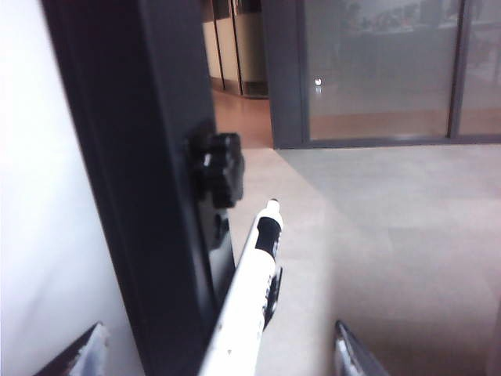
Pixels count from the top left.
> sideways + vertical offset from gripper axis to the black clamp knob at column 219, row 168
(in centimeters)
0.3 left, 2.8 up
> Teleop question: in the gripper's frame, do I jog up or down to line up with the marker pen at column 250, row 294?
down
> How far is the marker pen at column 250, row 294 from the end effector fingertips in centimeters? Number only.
3.6
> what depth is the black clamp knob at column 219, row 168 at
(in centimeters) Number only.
11.2
